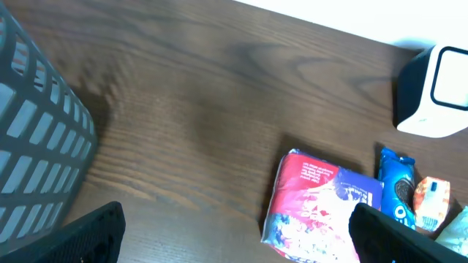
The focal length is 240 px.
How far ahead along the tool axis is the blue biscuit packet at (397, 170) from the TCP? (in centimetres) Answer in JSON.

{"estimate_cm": 20.6}

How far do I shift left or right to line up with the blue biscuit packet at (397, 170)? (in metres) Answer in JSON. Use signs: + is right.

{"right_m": 0.230}

